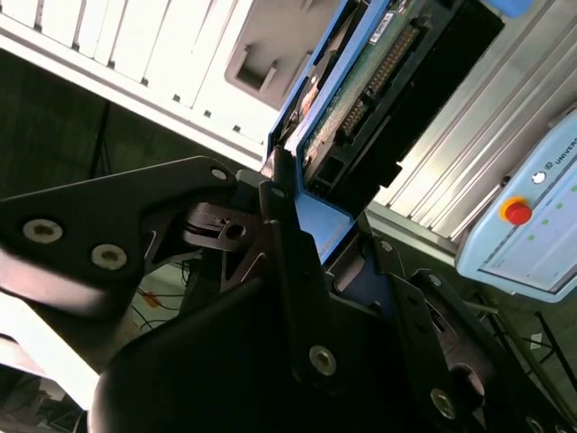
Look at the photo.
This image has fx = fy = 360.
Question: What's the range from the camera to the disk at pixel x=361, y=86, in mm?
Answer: About 124 mm.

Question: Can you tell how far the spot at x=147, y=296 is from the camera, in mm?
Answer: About 1492 mm.

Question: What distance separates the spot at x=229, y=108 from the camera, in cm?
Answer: About 43.5 cm.

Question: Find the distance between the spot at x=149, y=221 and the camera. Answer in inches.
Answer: About 3.4 in.

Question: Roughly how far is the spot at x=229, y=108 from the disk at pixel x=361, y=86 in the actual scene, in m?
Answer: About 0.336 m.

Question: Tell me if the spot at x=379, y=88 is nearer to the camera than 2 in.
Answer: No.

